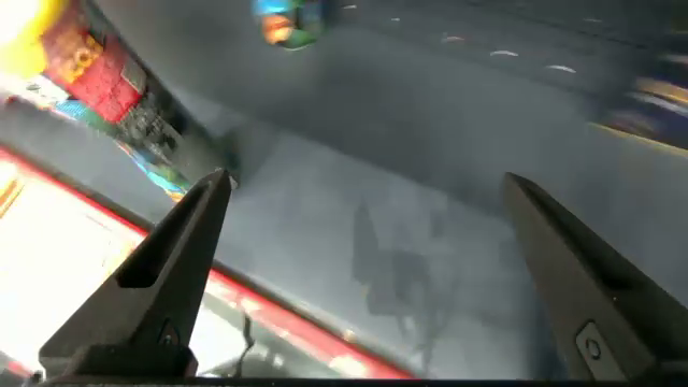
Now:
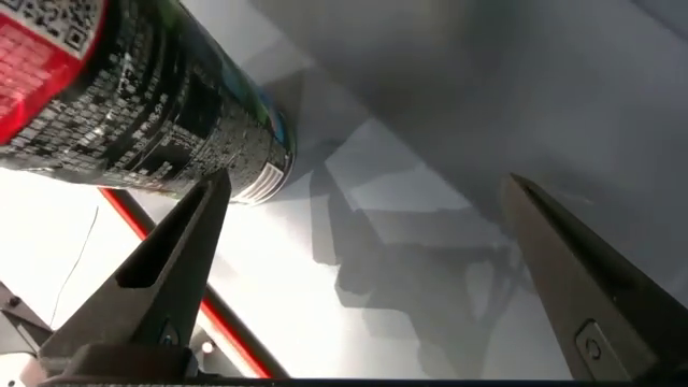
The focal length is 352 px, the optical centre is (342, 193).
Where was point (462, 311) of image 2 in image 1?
[355, 219]
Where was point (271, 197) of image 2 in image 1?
hidden
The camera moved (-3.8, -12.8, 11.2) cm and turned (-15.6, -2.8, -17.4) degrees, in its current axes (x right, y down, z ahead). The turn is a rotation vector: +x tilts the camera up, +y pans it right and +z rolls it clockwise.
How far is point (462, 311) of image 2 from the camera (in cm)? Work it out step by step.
Match in image 1: (355, 219)
Lens distortion: small
Without the rotation = (355, 219) rotated by (15.6, 2.8, 17.4) degrees = (379, 129)
Disparity in y = 129 - 311 = -182 px
Pixels from centre = 129 - 193 = -64 px
Depth = (focal length * move down - pixels from centre * move ahead) / disparity = (352 * (-12.8) - (-64) * 11.2) / (-182) = (-4505.6 - (-716.8)) / (-182) = -3788.8 / (-182) = 20.8 cm
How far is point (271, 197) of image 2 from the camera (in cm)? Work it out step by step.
Match in image 1: hidden, so can't triangulate
Depth: about 22.5 cm
